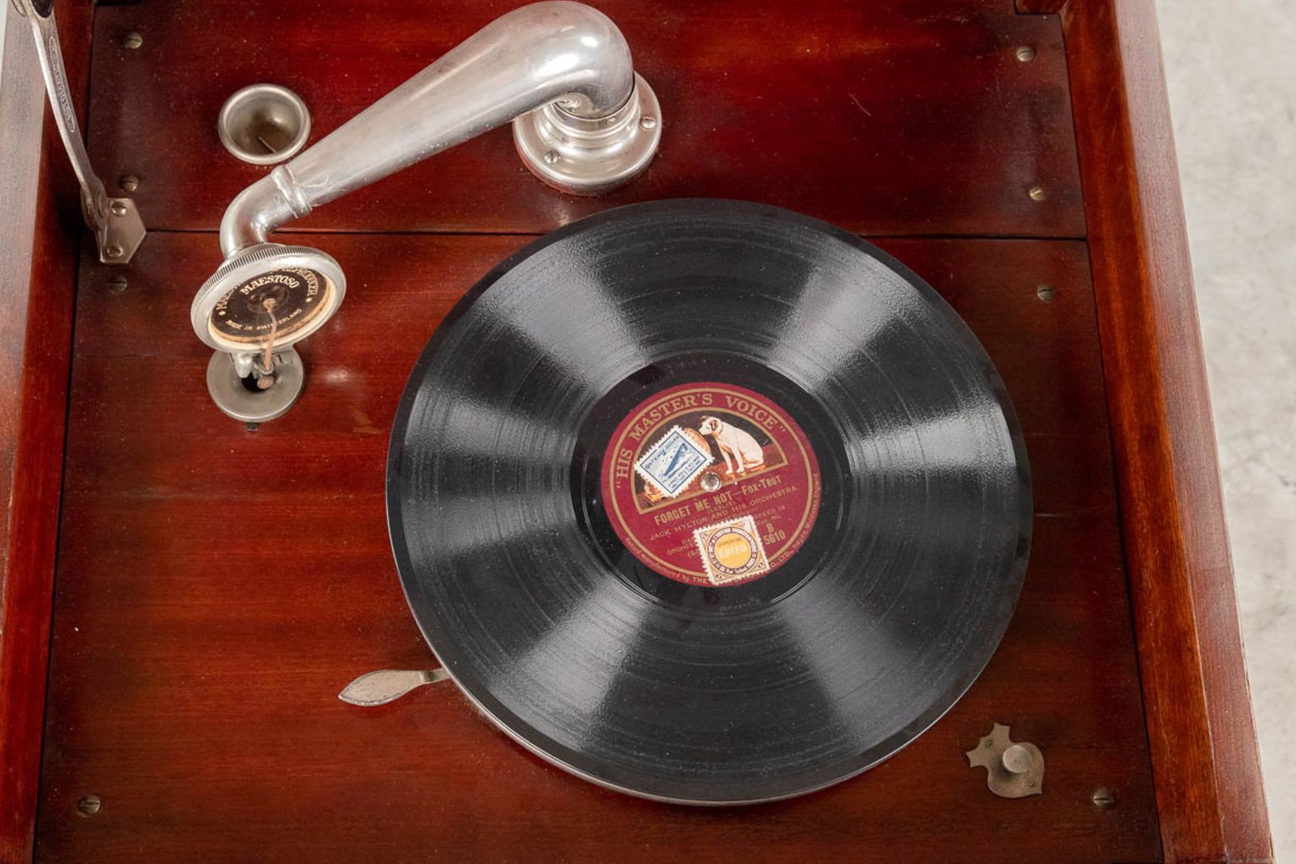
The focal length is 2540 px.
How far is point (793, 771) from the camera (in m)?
0.94
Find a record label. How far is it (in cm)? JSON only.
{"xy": [710, 484], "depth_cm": 98.5}
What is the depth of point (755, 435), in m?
0.99
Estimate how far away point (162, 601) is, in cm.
99.6
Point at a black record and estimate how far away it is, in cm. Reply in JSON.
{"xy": [710, 503], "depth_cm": 98.2}
